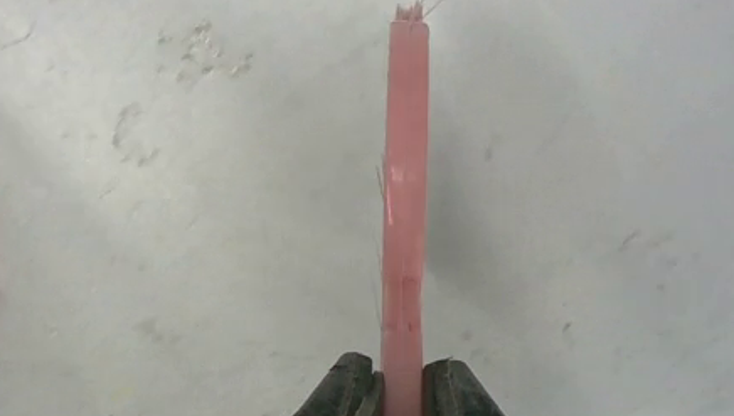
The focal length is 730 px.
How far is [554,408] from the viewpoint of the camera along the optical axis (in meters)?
0.354

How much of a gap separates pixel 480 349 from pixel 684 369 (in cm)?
10.5

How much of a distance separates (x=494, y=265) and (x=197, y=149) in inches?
5.55

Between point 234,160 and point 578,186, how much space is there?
15.2 cm

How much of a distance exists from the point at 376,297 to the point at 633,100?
145mm

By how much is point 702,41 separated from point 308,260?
0.647 ft

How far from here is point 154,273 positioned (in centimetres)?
33.3

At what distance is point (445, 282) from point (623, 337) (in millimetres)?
94

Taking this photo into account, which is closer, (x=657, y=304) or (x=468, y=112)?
(x=468, y=112)

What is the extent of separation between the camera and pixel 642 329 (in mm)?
345

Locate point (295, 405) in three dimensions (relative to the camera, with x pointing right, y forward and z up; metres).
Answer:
(-0.034, 0.349, -0.095)

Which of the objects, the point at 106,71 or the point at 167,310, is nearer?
the point at 106,71

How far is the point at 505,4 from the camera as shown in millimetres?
309

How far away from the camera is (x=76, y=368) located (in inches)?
13.48

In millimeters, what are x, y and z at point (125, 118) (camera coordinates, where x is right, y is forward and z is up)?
(-100, 317, 36)

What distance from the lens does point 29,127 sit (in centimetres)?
31.7

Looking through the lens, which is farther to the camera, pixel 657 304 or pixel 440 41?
pixel 657 304

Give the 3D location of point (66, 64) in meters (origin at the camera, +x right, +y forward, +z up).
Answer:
(-0.121, 0.311, 0.057)

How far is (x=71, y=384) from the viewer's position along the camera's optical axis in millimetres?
344

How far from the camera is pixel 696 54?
0.315m

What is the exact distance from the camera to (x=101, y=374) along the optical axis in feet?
1.127
